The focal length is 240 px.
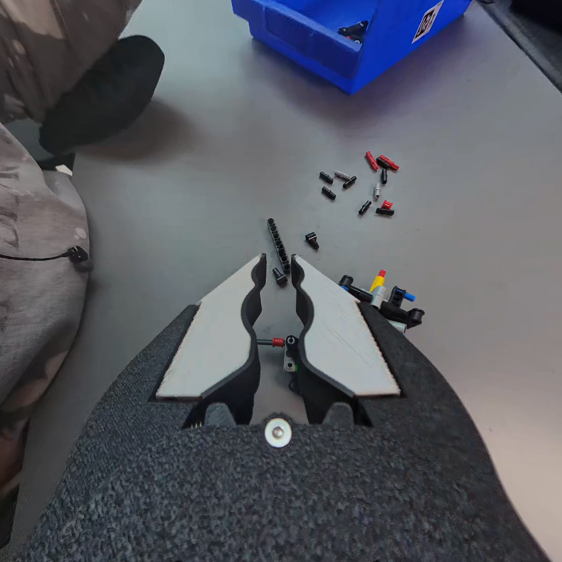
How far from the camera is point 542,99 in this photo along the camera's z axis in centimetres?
28.4

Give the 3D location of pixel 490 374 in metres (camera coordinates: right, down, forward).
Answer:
(0.159, 0.070, 0.178)

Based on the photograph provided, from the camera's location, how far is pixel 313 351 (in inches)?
2.97

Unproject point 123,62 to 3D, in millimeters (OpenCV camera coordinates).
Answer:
(-183, -253, 273)

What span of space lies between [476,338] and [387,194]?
150 millimetres

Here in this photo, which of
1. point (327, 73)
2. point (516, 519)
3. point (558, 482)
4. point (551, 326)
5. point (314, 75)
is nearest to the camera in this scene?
point (516, 519)

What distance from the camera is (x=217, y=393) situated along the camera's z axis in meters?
0.064

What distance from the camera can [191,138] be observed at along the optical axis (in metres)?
0.268

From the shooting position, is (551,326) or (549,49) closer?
(551,326)

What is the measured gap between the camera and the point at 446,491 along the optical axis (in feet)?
0.143

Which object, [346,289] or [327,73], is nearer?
[346,289]

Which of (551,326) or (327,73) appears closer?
(551,326)

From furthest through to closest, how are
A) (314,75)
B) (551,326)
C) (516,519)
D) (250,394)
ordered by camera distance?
(314,75), (551,326), (250,394), (516,519)

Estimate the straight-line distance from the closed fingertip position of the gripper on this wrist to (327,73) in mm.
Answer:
274

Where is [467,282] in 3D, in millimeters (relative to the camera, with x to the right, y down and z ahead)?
(162, 2, 204)

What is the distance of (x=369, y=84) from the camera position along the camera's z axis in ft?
0.977

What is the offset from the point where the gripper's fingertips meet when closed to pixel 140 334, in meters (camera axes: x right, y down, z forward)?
(-0.114, 0.058, 0.038)

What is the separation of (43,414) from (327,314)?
22.2cm

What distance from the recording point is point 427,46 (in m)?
0.325

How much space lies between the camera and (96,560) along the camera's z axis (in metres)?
0.036

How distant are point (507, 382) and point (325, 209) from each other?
20.1 centimetres

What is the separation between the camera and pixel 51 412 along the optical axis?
17.1 centimetres

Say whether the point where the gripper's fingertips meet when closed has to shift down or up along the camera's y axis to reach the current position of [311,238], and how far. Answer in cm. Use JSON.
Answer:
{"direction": "up", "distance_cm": 2.4}

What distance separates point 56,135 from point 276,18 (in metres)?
0.281

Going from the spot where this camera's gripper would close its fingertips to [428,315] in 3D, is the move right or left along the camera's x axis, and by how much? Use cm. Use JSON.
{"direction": "right", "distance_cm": 12.1}

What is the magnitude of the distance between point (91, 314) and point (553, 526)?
1.163ft

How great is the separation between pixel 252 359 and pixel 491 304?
0.223 meters
